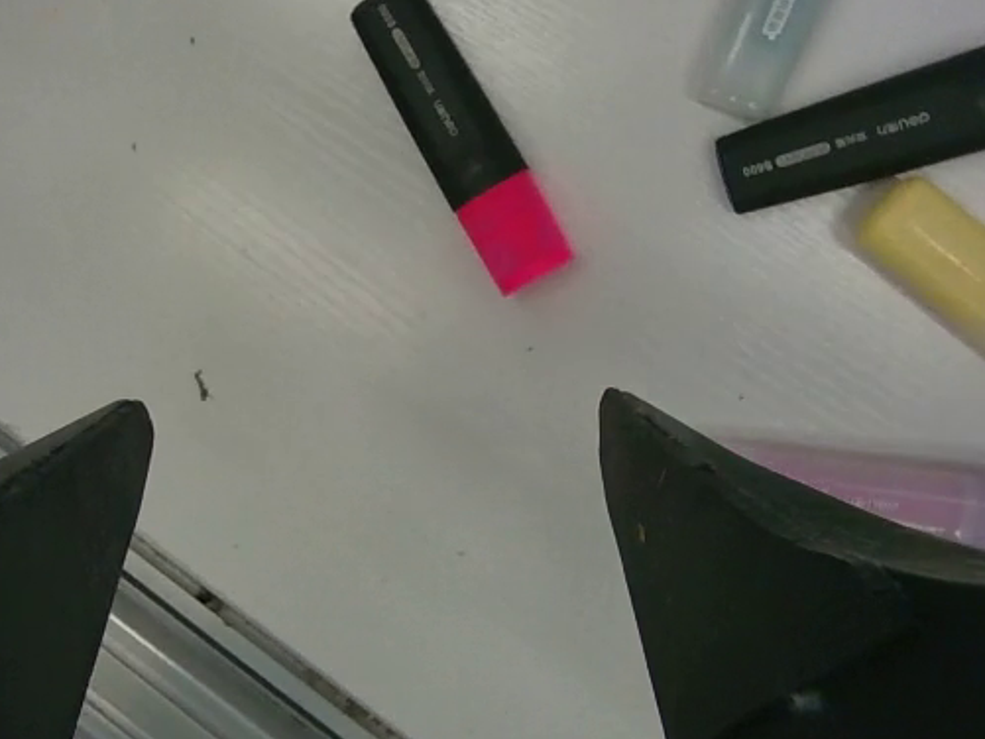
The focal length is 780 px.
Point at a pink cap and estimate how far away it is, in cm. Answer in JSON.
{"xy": [510, 227], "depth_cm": 24.2}
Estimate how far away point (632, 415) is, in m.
0.128
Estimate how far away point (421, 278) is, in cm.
26.6
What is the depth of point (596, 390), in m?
0.258
